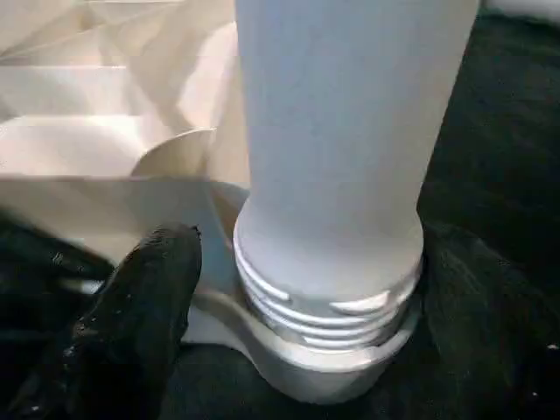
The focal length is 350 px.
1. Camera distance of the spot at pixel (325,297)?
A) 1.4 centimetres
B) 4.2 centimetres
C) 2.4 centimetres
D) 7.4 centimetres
D) 7.4 centimetres
